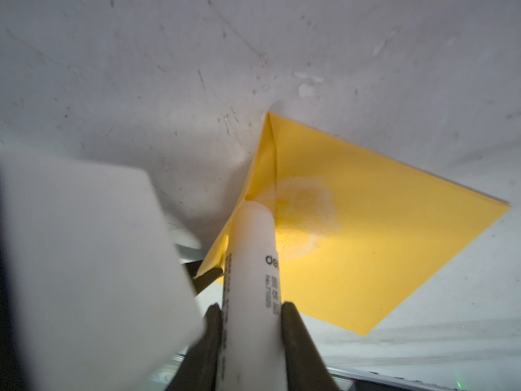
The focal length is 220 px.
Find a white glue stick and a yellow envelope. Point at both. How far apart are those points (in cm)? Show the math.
White glue stick: pixel (251, 357), depth: about 7.0 cm
Yellow envelope: pixel (375, 222), depth: about 10.9 cm
Offset across the image: about 7.1 cm
Depth offset = 10.9 - 7.0 = 3.9 cm
Total distance = sqrt(offset across the image^2 + depth offset^2) = sqrt(7.1^2 + 3.9^2) = 8.1 cm
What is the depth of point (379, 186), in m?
0.099
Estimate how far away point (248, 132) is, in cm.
9.6
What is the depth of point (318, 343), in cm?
17.9
